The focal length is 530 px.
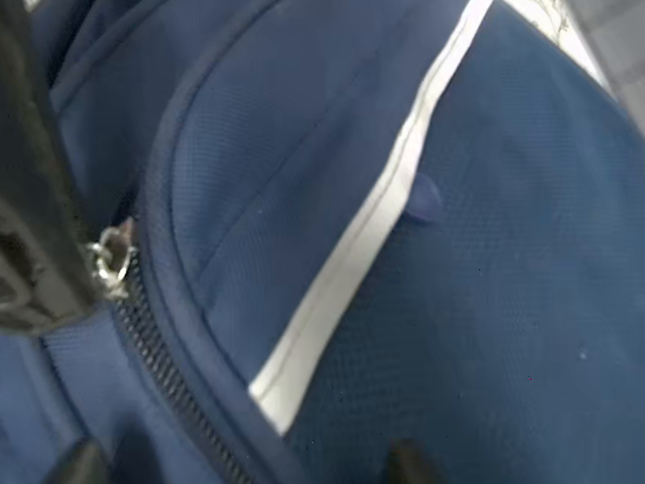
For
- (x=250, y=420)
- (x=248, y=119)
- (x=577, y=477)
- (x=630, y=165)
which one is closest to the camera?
(x=250, y=420)

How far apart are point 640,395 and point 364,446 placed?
9.8 cm

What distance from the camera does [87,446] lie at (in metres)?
0.089

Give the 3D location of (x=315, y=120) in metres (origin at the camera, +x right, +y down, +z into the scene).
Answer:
(-0.003, -0.028, 0.128)

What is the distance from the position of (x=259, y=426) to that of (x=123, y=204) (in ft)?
0.167

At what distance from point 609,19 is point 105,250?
1.790ft

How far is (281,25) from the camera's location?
0.136 metres

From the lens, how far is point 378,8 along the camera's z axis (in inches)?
6.28

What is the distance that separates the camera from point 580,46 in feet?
1.606

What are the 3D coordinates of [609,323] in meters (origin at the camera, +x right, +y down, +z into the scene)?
(0.081, 0.021, 0.170)

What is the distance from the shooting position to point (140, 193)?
0.106 metres

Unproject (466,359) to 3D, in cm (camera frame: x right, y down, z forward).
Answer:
(3.2, 2.4, 13.1)

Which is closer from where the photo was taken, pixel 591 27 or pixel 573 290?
pixel 573 290

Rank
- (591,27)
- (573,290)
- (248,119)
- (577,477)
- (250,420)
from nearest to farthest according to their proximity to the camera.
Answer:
(250,420) → (248,119) → (577,477) → (573,290) → (591,27)

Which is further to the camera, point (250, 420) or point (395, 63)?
point (395, 63)

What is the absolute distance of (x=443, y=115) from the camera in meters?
0.156

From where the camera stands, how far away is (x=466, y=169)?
6.05 inches

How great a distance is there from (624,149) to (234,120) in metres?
0.164

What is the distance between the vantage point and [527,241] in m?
0.160

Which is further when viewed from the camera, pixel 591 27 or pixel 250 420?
pixel 591 27

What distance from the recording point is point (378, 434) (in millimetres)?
113

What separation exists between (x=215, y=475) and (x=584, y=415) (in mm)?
98
